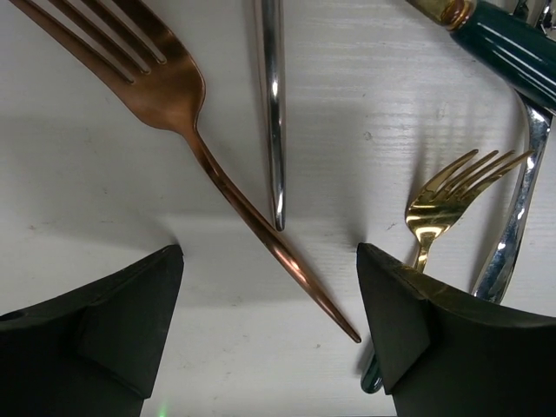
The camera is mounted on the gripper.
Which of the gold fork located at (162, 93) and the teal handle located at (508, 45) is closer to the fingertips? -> gold fork
